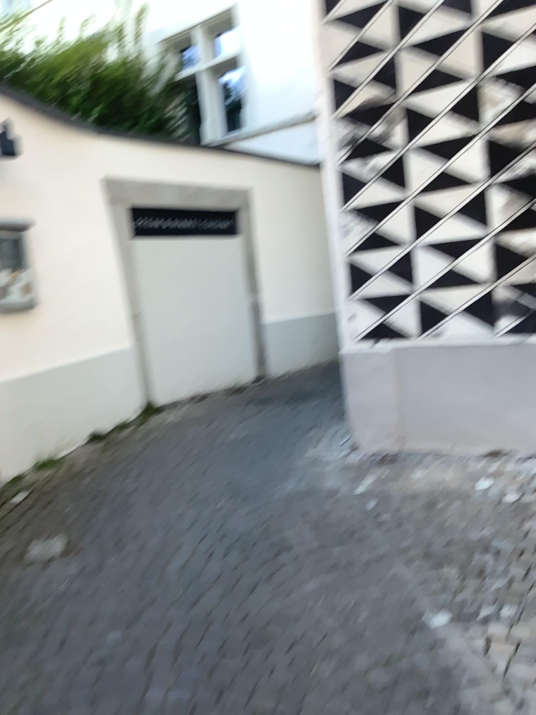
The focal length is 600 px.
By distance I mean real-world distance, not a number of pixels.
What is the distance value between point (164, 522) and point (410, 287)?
1.88m

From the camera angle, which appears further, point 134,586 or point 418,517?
point 418,517

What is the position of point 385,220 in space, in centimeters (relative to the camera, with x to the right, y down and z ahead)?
(69, -75, 349)

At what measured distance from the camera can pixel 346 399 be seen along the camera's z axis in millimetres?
3857

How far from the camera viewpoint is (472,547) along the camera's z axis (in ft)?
8.00

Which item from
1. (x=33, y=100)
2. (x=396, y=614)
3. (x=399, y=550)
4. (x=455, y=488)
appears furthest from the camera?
(x=33, y=100)

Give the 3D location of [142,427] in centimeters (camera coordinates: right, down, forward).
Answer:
(-97, 61, 467)

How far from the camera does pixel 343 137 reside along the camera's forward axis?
355 centimetres

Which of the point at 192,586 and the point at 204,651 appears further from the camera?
the point at 192,586

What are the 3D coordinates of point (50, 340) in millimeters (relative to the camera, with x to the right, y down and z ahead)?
(-1524, -63, 4215)

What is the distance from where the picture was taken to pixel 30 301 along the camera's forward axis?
402 cm

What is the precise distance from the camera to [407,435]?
363cm

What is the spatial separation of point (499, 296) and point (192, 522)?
1986 millimetres

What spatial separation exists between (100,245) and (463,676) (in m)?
4.17

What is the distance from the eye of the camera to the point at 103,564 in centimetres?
256

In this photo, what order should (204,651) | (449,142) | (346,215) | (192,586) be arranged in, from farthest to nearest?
(346,215) > (449,142) > (192,586) > (204,651)

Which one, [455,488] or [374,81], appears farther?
[374,81]

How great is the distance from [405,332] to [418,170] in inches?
36.3

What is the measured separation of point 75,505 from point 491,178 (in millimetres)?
2789

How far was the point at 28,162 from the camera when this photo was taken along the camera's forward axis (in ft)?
13.6

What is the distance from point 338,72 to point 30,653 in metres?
3.25

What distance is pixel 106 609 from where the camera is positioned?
2234 mm

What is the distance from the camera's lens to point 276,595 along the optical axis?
88.5 inches
